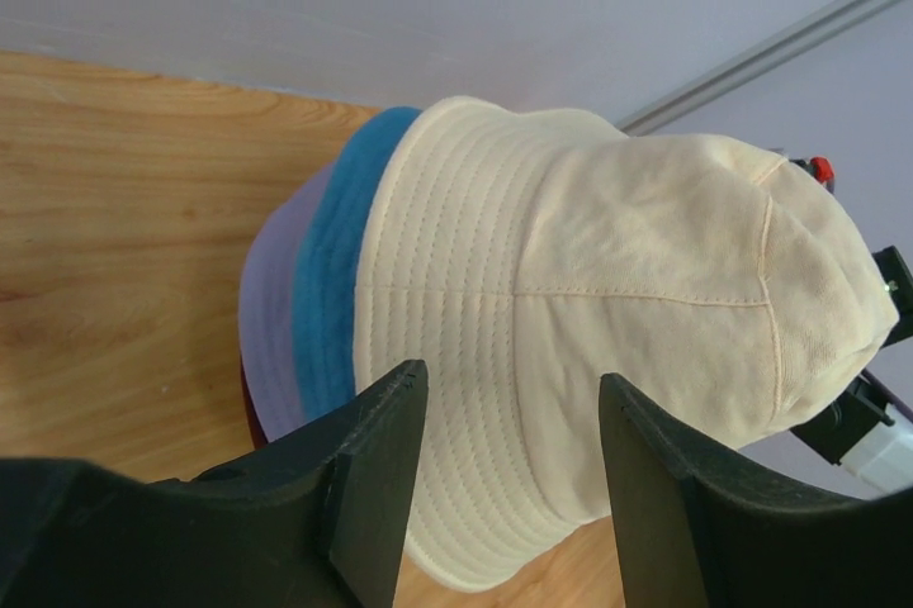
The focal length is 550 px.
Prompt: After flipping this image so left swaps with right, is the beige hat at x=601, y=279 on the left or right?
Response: Left

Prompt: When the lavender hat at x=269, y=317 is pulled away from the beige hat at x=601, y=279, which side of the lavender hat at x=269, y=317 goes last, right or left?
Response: Right

